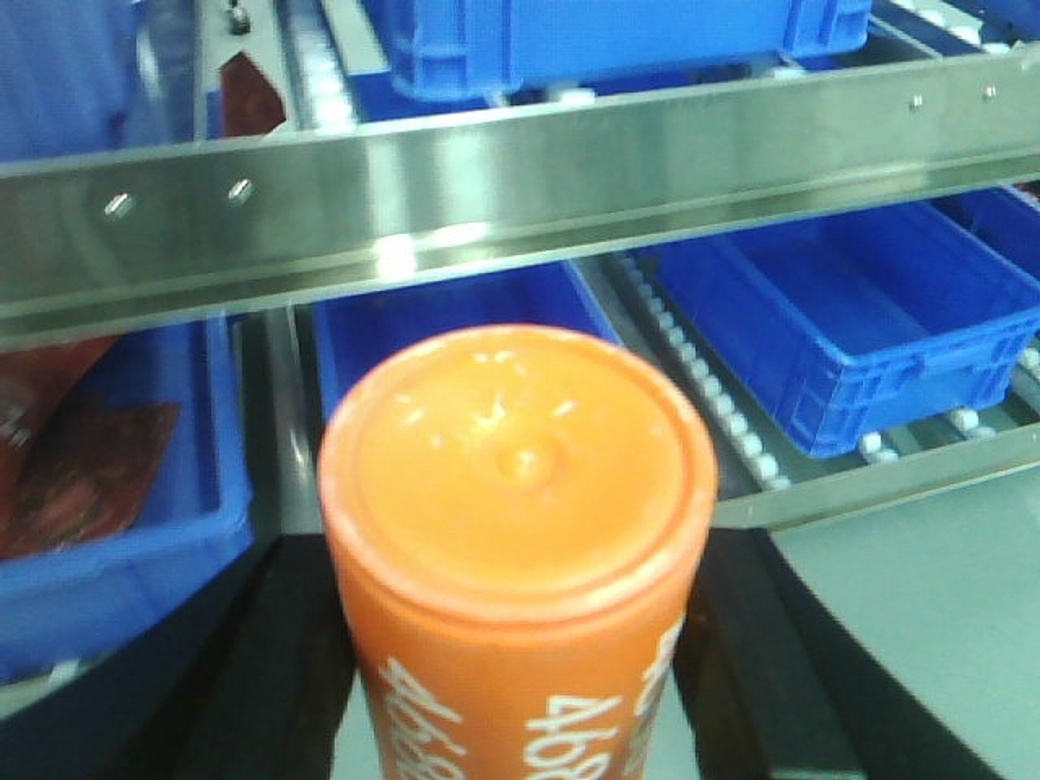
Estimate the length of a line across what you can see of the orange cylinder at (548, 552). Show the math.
Physical size ≈ 4.2 cm
Edges: (330, 552), (702, 552)
Size in the image = 702 - 330 = 372 px
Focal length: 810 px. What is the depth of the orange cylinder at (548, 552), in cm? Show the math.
Distance from the camera = focal length * physical size / size in the image = 810 * 4.2 / 372 = 9.1 cm
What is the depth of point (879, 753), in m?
0.073
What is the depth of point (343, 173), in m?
0.435
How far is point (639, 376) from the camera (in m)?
0.104
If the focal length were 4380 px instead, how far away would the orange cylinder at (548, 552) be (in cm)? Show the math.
Distance from the camera = focal length * physical size / size in the image = 4380 * 4.2 / 372 = 49.5 cm
